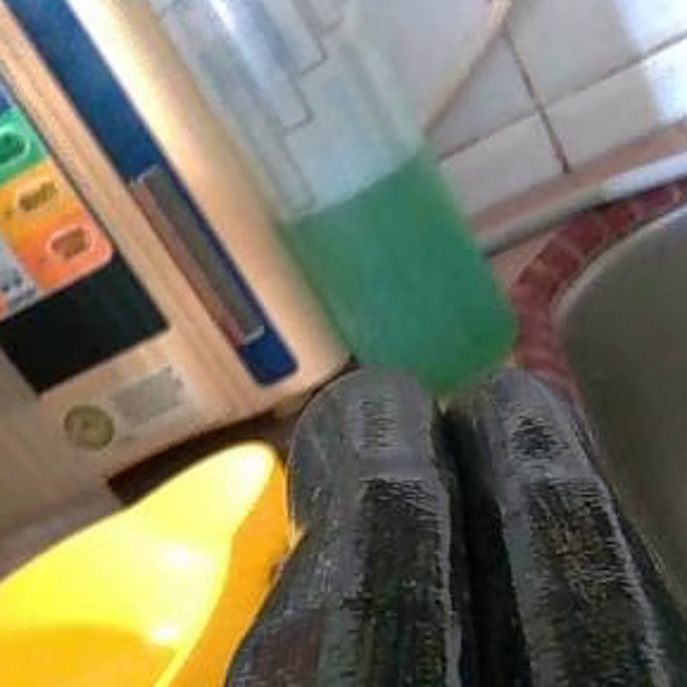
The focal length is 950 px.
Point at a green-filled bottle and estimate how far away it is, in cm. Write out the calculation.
Position in the image: (253, 5)
Edge pixels: (237, 136), (382, 63)
Size in the image = √((382 − 237)² + (136 − 63)²) = 162 px
True size ≈ 5.2 cm
Distance = focal length × true size ÷ size in the image = 950 × 5.2 ÷ 162 = 30.5 cm
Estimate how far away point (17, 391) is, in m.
0.317
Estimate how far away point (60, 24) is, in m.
0.295
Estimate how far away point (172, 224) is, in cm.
32.1
